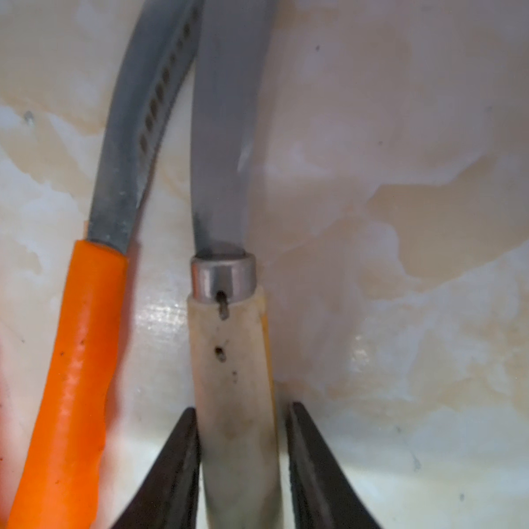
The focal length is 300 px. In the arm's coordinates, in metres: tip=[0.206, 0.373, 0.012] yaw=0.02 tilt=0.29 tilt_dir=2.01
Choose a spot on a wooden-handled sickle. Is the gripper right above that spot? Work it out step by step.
Wooden-handled sickle: pixel (229, 367)
Where the gripper would land: (247, 425)
Gap right in the picture ≈ -0.003 m
Gap up in the picture ≈ 0.028 m
Picture right, in the arm's axes = (cos(yaw), sin(yaw)) = (cos(0.02), sin(0.02)) = (1.000, 0.020)
Picture up, in the arm's axes = (-sin(yaw), cos(yaw)) = (-0.020, 1.000)
Move = gap right * picture right + gap up * picture up = -0.003 * (1.000, 0.020) + 0.028 * (-0.020, 1.000) = (-0.004, 0.028) m
New position = tip + move = (0.206, 0.373) + (-0.004, 0.028) = (0.202, 0.401) m
Length of the move = sqrt((-0.004)^2 + 0.028^2) = 0.028 m
Lined up (within 0.02 m)? 0.028 >= 0.02, so no
